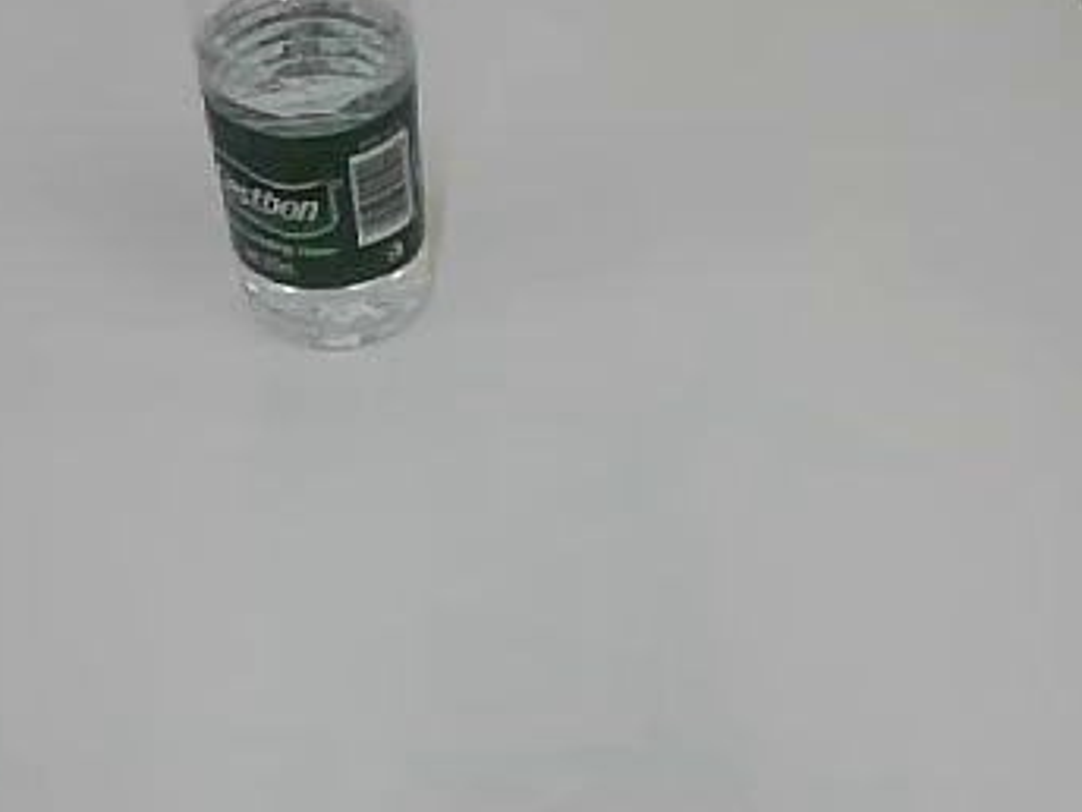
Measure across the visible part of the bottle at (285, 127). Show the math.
Physical size ~ 5.5 cm
Edges: (209, 134), (419, 116)
Apparent size = sqrt((419 - 209)**2 + (134 - 116)**2) = 211 px
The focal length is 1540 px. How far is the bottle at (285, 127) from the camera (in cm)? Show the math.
Distance from the camera = focal length * physical size / apparent size = 1540 * 5.5 / 211 = 40.1 cm
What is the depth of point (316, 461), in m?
0.430
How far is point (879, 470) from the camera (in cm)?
43.6
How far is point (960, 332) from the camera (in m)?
0.472
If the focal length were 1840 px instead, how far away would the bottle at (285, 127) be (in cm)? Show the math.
Distance from the camera = focal length * physical size / apparent size = 1840 * 5.5 / 211 = 48.0 cm
